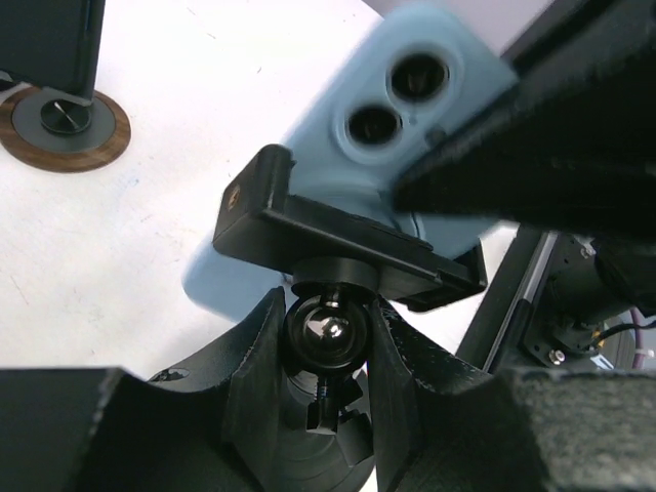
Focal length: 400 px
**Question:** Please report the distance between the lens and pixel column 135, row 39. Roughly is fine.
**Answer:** I'd say 402mm.

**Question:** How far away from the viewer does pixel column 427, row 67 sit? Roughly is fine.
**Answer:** That's 99mm.

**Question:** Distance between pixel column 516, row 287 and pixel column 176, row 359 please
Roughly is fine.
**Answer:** Close to 337mm.

